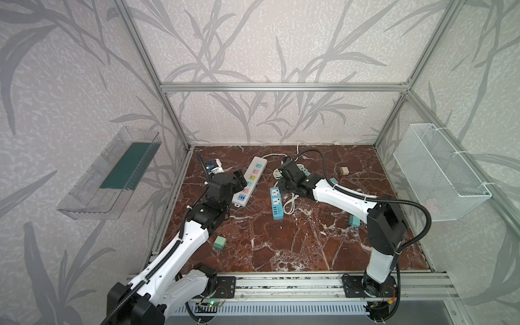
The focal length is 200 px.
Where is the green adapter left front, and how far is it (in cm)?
(220, 243), 84.7 cm
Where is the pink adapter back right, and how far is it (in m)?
(344, 171), 1.097 m
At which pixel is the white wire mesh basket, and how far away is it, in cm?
(453, 189), 61.7 cm
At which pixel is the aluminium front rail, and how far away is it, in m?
(228, 288), 0.749 m
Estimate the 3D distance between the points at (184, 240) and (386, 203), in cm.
51.8
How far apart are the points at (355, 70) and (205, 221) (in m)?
0.913
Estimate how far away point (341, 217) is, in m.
0.947
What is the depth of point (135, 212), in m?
0.835
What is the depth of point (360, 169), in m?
1.137
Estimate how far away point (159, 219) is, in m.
0.994
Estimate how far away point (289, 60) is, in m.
0.898
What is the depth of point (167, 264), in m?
0.441
